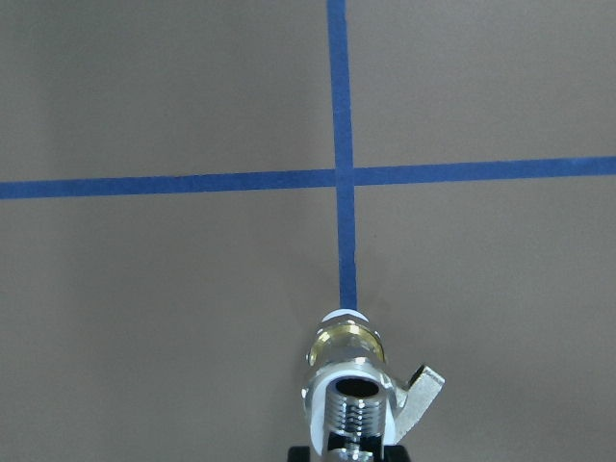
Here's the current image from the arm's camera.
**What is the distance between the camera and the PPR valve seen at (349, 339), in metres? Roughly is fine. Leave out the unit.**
0.24

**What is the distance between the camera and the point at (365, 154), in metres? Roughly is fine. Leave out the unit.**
0.25

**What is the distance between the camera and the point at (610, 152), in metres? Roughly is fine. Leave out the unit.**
0.24

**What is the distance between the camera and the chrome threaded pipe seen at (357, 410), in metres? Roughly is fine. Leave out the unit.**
0.17

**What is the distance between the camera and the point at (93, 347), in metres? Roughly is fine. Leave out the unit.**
0.27

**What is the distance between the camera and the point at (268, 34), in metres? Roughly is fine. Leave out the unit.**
0.24

